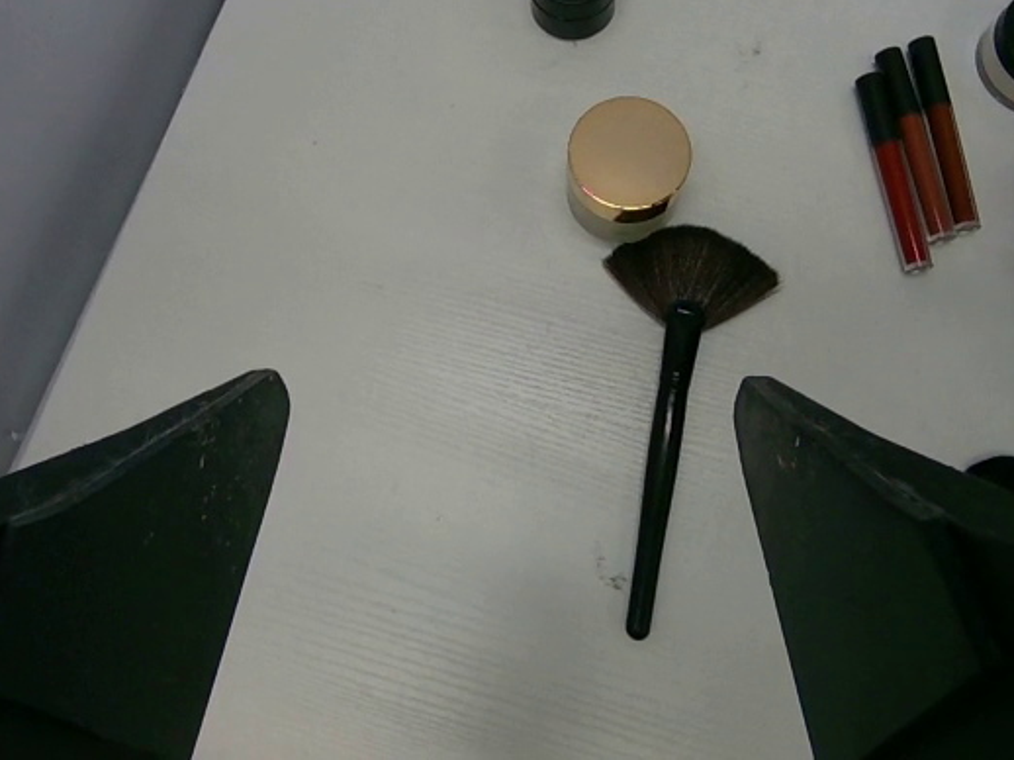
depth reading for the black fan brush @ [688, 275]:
36 centimeters
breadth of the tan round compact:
5 centimeters
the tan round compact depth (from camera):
34 centimeters
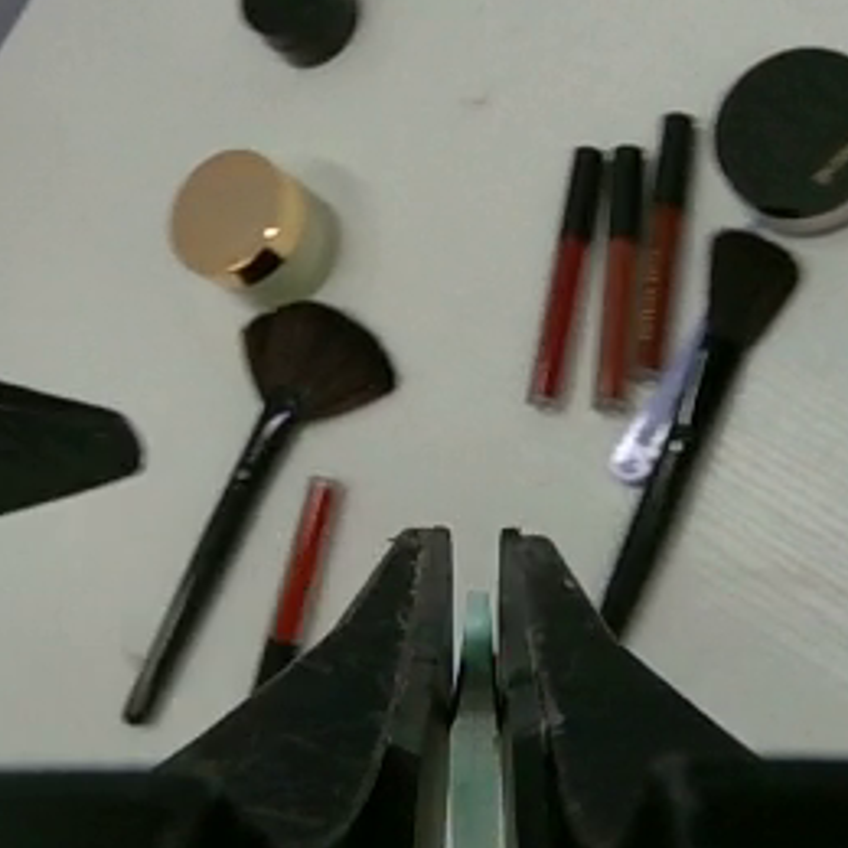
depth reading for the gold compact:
51 centimeters
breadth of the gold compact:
7 centimeters
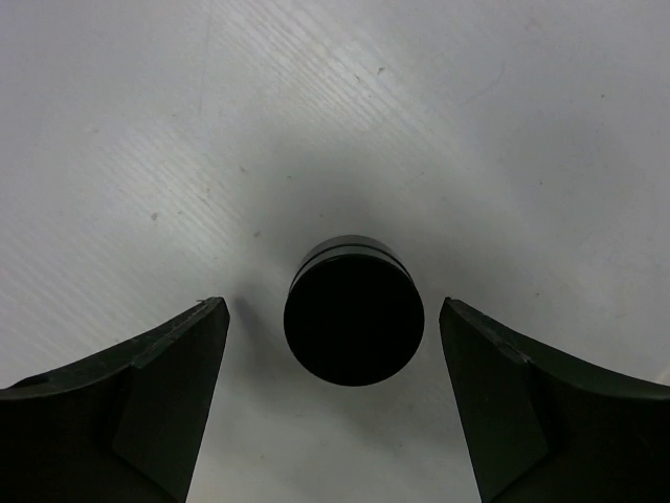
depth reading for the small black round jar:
13 centimeters
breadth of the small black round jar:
4 centimeters
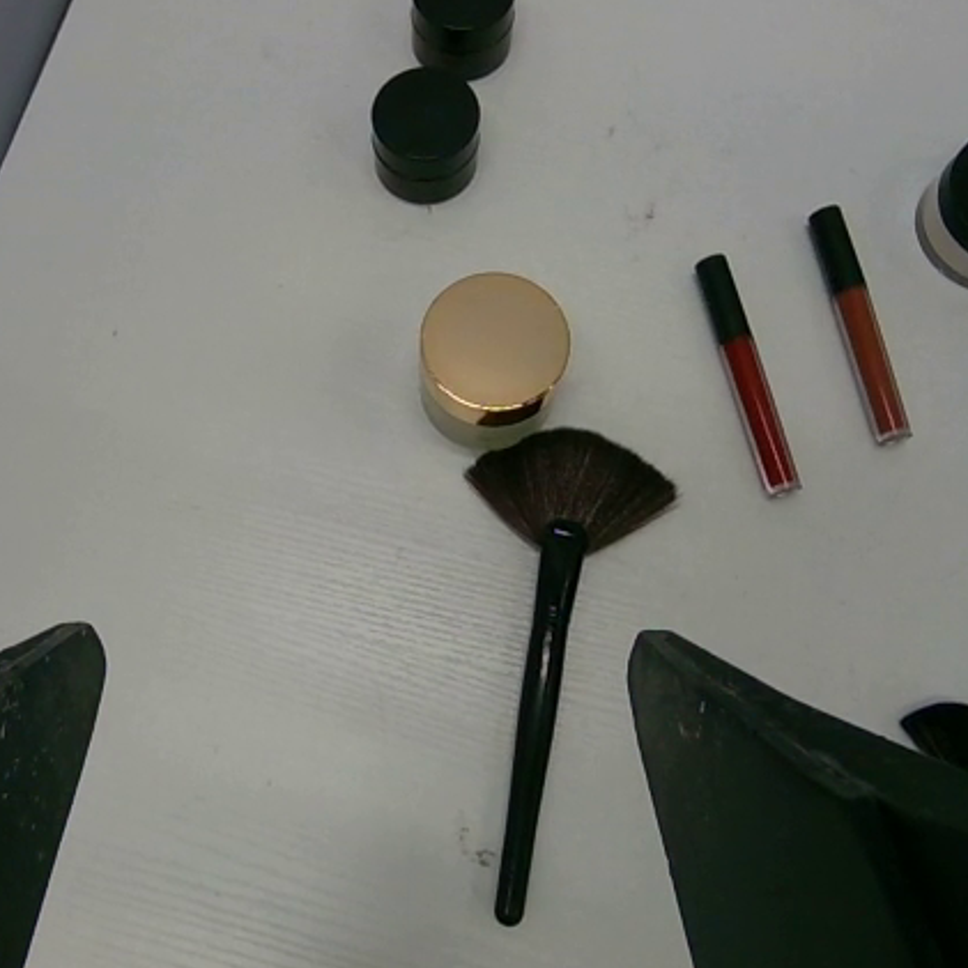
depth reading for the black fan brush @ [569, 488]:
35 centimeters
